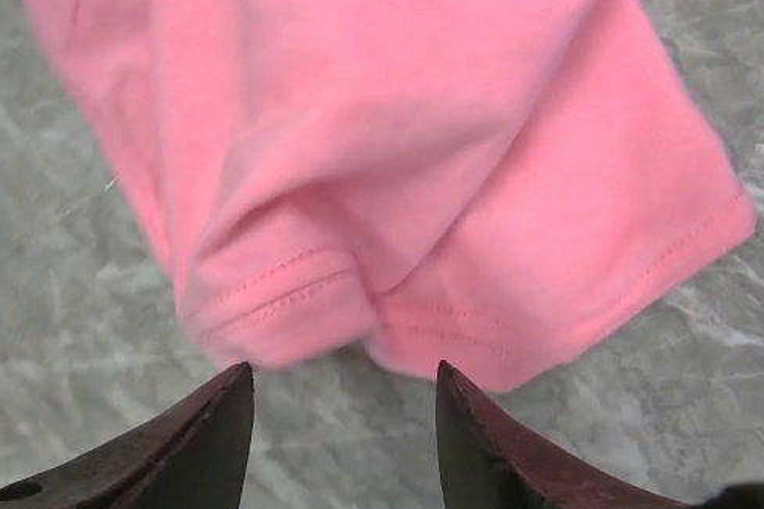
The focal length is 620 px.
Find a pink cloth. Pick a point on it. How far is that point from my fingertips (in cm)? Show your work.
Where the fingertips would meet: at (340, 380), depth ≈ 14.9 cm
Pink cloth: at (425, 145), depth ≈ 13.6 cm
Ahead = object depth − fingertip depth = 13.6 − 14.9 = -1.3 cm
Right of the fingertips ≈ 1.9 cm
Down from the fingertips ≈ -5.3 cm
Straight-line distance = √(ahead² + right² + down²) = √((-1.3)² + 1.9² + (-5.3)²) = 5.8 cm
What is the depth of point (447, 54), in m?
0.131
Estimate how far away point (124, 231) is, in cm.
18.9
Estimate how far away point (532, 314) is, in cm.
17.3
